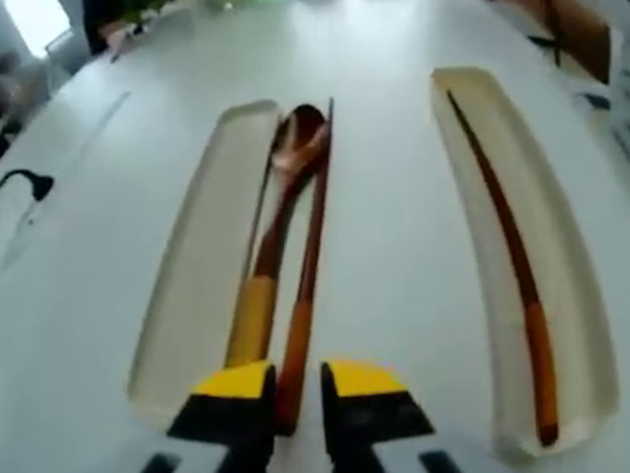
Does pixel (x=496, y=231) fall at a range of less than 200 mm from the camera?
yes
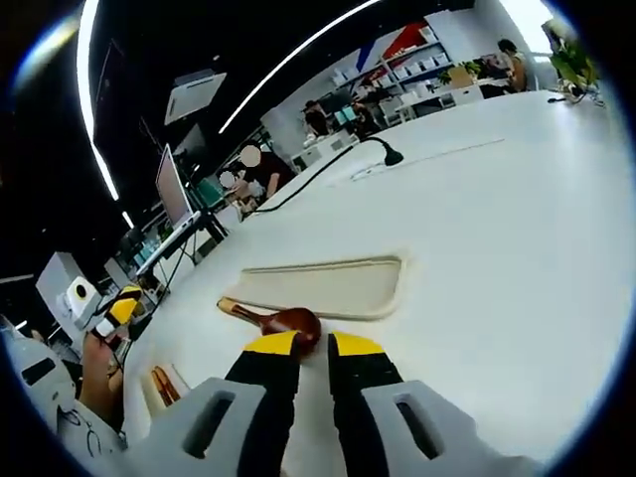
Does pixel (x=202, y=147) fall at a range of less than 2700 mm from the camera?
yes
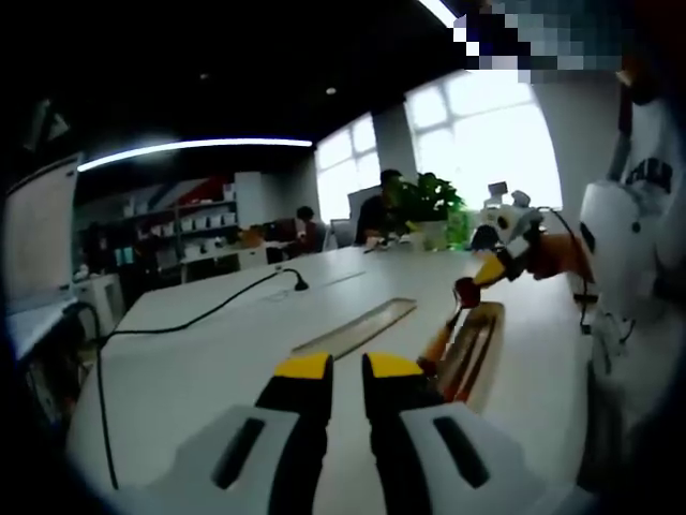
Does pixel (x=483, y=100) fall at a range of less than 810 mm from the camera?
no
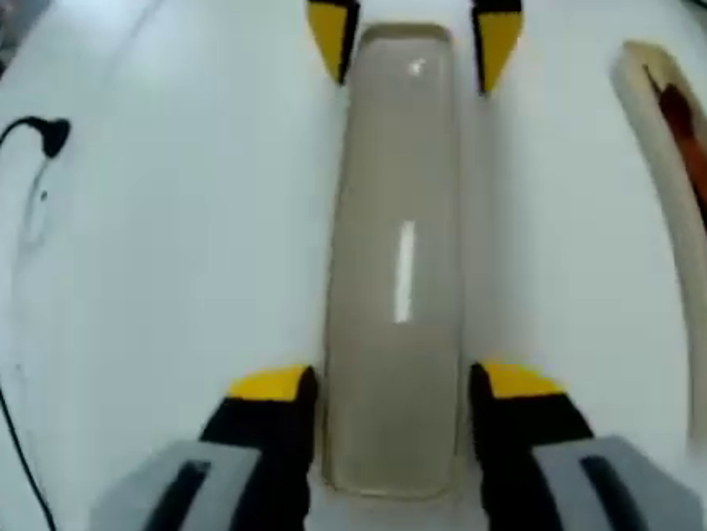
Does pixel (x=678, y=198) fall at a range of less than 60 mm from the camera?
no
